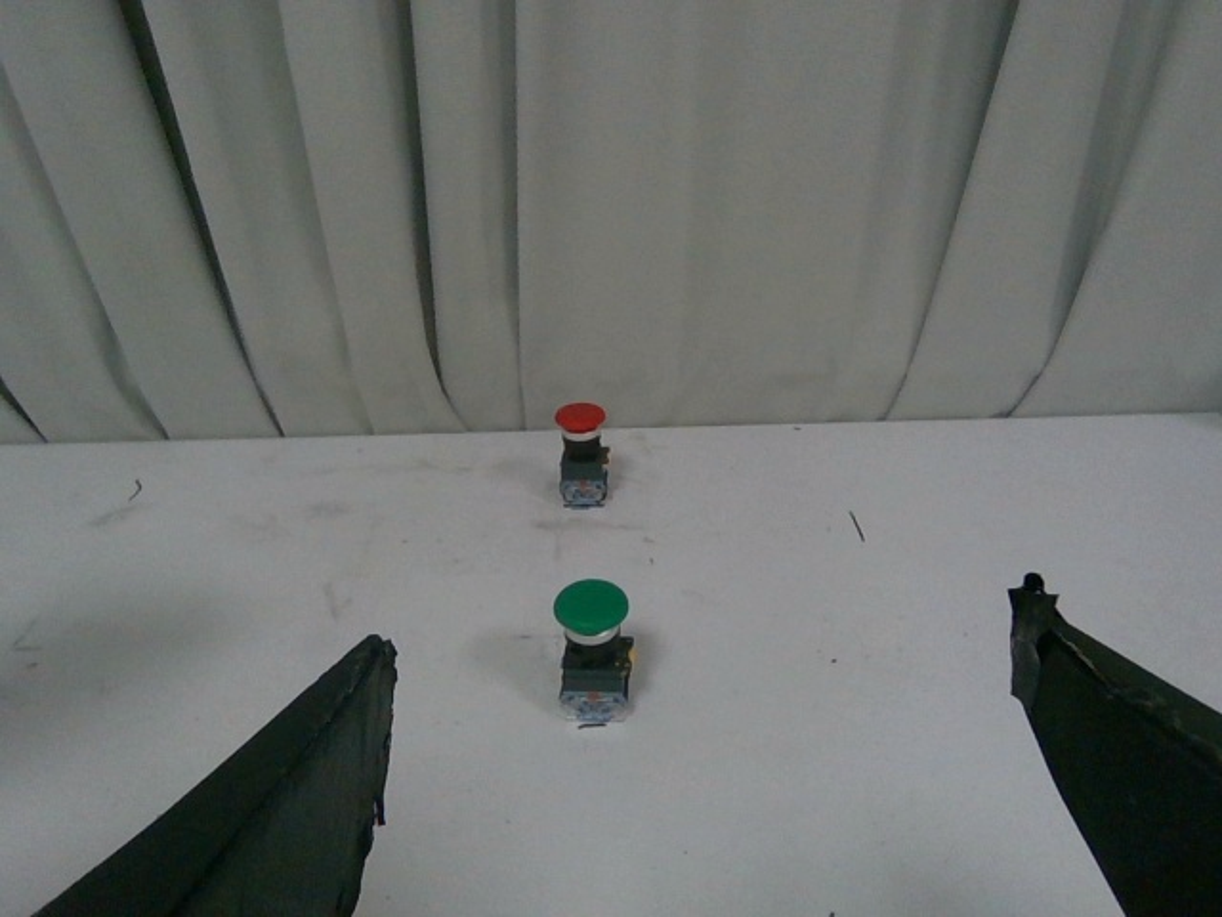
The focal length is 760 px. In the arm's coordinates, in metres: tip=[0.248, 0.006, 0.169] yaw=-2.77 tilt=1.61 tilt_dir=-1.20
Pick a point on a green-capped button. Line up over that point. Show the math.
Green-capped button: pixel (592, 646)
Going straight down, the gripper lands: below the picture
Offset right in the picture ≈ -0.023 m
Offset up in the picture ≈ 0.224 m
Picture right, in the arm's axes = (cos(yaw), sin(yaw)) = (cos(-2.77), sin(-2.77)) = (-0.932, -0.363)
Picture up, in the arm's axes = (-sin(yaw), cos(yaw)) = (0.363, -0.932)
Move = offset right × picture right + offset up × picture up = -0.023 × (-0.932, -0.363) + 0.224 × (0.363, -0.932) = (0.103, -0.200) m
New position = tip + move = (0.248, 0.006) + (0.103, -0.200) = (0.351, -0.194) m
Length of the move = √(0.103² + (-0.200)²) = 0.225 m
Lined up before the move (within 0.02 m)? 0.225 ≥ 0.02, so no
